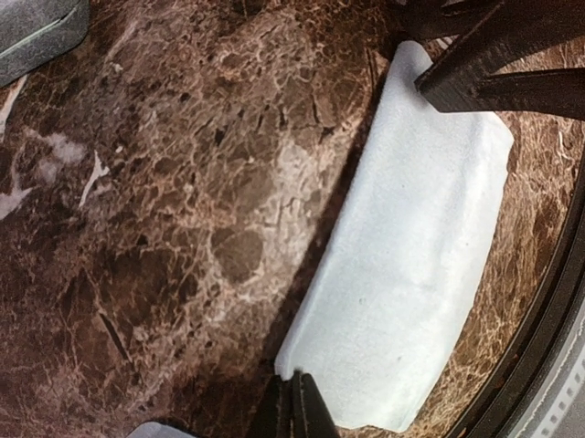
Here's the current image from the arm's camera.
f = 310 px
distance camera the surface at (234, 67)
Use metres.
Depth: 0.092 m.
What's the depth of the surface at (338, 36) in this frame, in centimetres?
Roughly 9.8 cm from the viewpoint.
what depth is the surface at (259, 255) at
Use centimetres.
The depth is 9.4 cm.
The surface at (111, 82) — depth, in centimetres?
It's 8.4 cm away.
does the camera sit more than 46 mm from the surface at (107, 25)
yes
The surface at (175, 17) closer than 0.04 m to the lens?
no
